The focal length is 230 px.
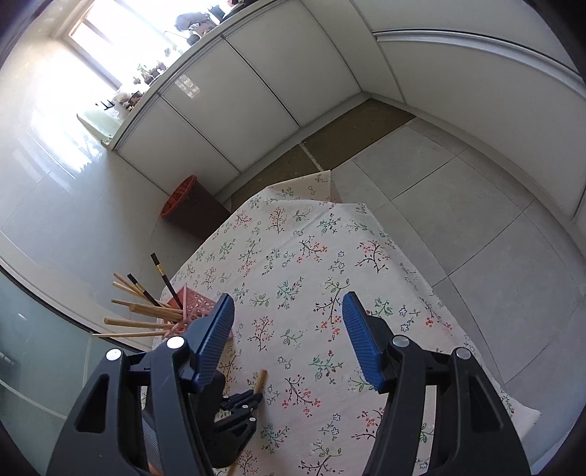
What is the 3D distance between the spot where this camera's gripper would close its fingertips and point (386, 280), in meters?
0.17

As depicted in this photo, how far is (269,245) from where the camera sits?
16.59 inches

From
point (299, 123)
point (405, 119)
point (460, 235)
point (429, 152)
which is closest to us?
point (460, 235)

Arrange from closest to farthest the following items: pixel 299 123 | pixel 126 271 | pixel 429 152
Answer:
pixel 429 152 → pixel 126 271 → pixel 299 123

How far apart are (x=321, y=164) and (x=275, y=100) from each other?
40.3 centimetres

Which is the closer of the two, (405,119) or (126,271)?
(126,271)

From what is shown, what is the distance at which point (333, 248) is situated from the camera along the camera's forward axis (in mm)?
329

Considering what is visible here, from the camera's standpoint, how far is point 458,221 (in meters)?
0.46

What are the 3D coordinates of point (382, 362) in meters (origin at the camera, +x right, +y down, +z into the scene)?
(0.033, 0.043, 0.068)

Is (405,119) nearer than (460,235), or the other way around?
(460,235)

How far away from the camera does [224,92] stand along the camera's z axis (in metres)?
0.85

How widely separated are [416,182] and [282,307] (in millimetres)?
556

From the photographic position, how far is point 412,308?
21.5 cm

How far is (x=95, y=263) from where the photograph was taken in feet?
1.89

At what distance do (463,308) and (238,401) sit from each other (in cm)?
46.1

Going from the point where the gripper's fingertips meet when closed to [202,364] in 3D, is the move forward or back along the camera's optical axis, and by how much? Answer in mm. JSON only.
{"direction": "back", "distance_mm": 60}

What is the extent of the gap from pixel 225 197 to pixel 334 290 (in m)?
1.11

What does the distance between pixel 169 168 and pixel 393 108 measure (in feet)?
3.83

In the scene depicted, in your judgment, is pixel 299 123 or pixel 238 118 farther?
pixel 299 123

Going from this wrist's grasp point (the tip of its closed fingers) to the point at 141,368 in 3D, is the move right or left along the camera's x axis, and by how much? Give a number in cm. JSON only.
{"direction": "left", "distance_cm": 5.6}

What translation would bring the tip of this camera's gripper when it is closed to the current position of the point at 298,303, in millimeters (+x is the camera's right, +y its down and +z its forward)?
(12, 51, 184)

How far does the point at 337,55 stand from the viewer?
0.79 meters

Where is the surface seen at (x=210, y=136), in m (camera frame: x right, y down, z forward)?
(-0.388, -0.523, 0.987)

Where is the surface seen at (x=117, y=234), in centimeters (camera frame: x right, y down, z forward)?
(-69.5, -3.1, 72.4)

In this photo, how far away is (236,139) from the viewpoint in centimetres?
103.3

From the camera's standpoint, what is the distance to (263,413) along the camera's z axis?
243 millimetres

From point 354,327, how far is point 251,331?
0.906 feet
